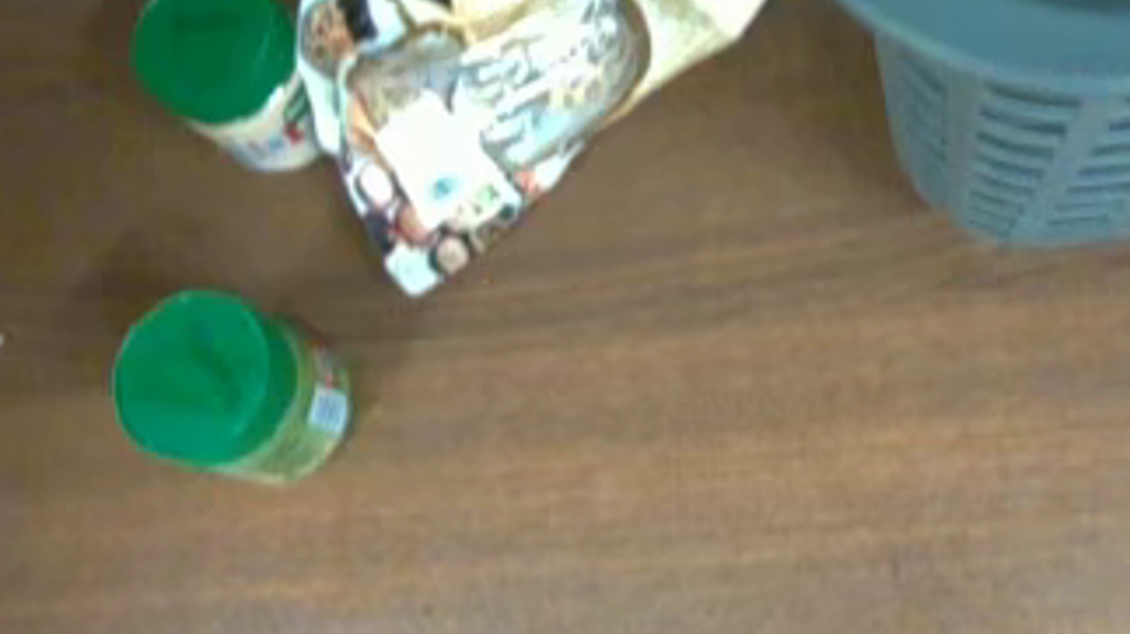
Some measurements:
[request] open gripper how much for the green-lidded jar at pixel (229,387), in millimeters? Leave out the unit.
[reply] 62
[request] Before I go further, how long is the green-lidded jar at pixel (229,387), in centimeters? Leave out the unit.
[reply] 9.7
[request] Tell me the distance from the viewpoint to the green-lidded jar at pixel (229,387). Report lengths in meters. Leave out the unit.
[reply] 0.436
